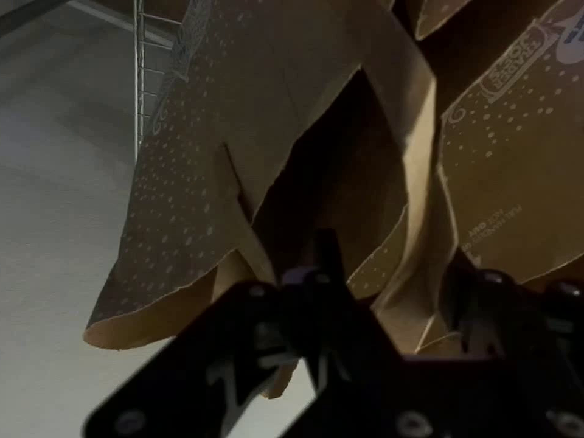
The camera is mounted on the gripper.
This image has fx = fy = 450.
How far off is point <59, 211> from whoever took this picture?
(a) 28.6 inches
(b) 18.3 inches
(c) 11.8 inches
a
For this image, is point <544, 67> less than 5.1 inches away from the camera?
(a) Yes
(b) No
b
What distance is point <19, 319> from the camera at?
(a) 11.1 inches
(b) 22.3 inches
b
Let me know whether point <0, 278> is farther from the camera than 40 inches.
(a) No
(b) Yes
a
